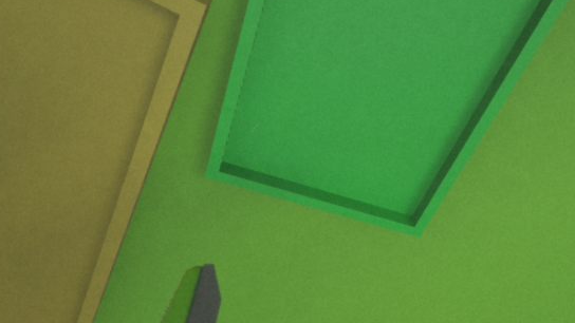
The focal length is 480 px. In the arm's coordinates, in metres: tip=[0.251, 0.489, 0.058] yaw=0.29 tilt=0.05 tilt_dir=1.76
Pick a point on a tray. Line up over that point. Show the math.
Tray: pixel (384, 63)
Where the gripper would land: (390, 59)
Gap right in the picture ~ -0.002 m
Gap up in the picture ~ -0.001 m
Picture right, in the arm's axes = (cos(yaw), sin(yaw)) = (cos(0.29), sin(0.29)) = (0.958, 0.286)
Picture up, in the arm's axes = (-sin(yaw), cos(yaw)) = (-0.286, 0.958)
Move = gap right * picture right + gap up * picture up = -0.002 * (0.958, 0.286) + (-0.001) * (-0.286, 0.958) = (-0.002, -0.002) m
Target = tip + move = (0.251, 0.489) + (-0.002, -0.002) = (0.249, 0.487) m
Length of the move = sqrt((-0.002)**2 + (-0.002)**2) = 0.003 m
Already lined up (within 0.02 m)? 0.003 < 0.02, so yes
